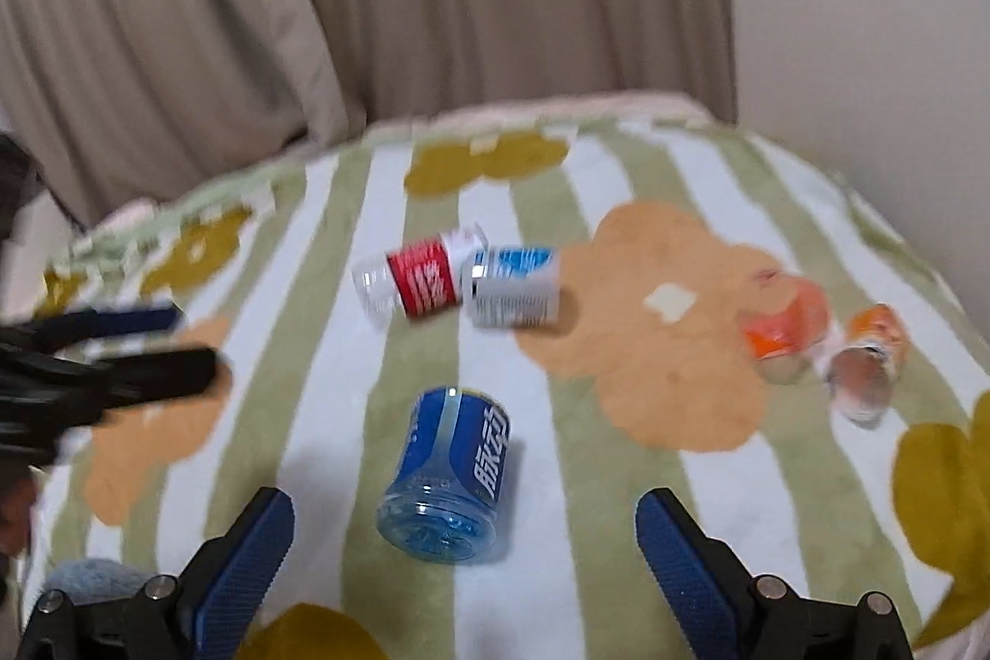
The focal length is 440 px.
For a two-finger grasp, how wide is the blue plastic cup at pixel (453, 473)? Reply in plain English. Something like 6.0 centimetres.
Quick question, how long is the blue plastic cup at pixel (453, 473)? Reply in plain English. around 10.4 centimetres
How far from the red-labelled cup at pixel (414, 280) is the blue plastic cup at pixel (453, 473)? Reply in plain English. Close to 21.4 centimetres.
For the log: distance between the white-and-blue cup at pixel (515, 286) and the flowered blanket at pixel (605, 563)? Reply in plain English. Approximately 21.0 centimetres.
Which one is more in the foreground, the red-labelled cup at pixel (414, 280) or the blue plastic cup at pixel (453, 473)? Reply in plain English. That would be the blue plastic cup.
